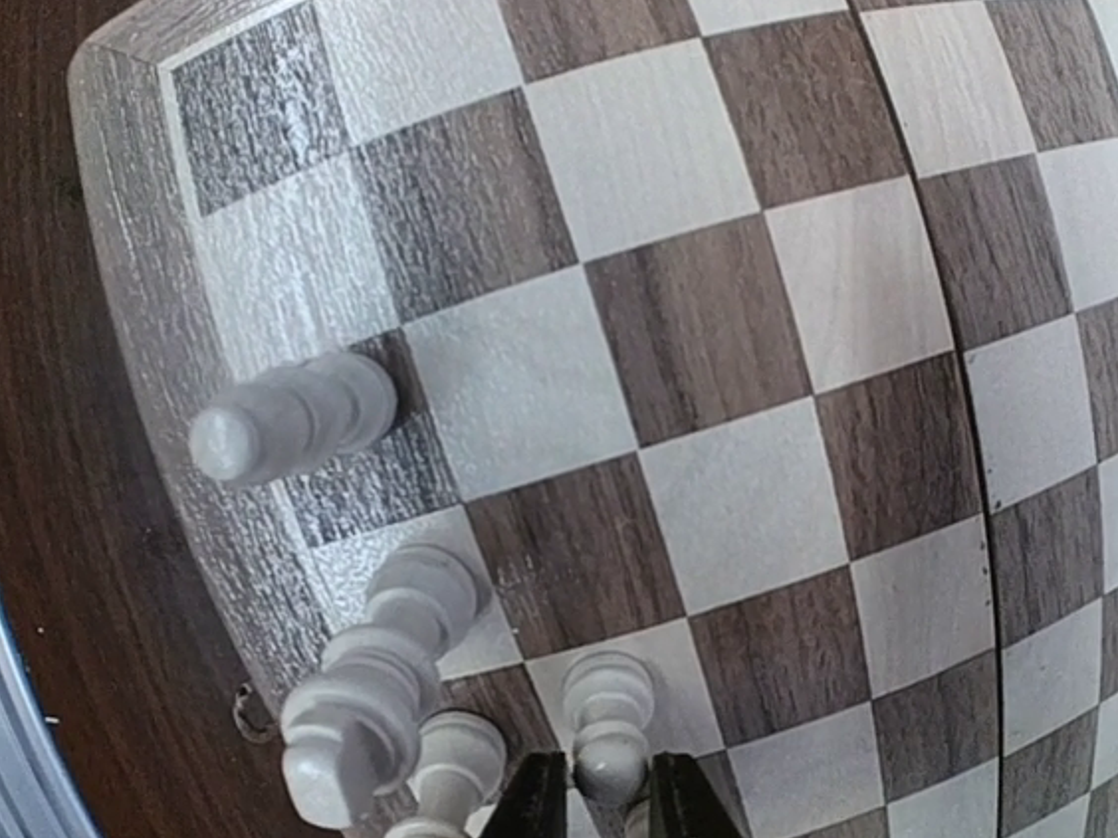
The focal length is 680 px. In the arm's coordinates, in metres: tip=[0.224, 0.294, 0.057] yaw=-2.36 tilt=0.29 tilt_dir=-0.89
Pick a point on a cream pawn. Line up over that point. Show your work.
Cream pawn: at (609, 720)
Where the gripper would land: (607, 787)
Gap right in the picture ≈ 0.001 m
Gap up in the picture ≈ 0.009 m
Picture right, in the arm's axes = (cos(yaw), sin(yaw)) = (cos(-2.36), sin(-2.36)) = (-0.710, -0.704)
Picture up, in the arm's axes = (-sin(yaw), cos(yaw)) = (0.704, -0.710)
Move = gap right × picture right + gap up × picture up = 0.001 × (-0.710, -0.704) + 0.009 × (0.704, -0.710) = (0.006, -0.007) m
Goal = tip + move = (0.224, 0.294) + (0.006, -0.007) = (0.230, 0.287) m
Distance to move = √(0.006² + (-0.007)²) = 0.009 m
Lined up before the move (within 0.02 m)? 0.009 < 0.02, so yes
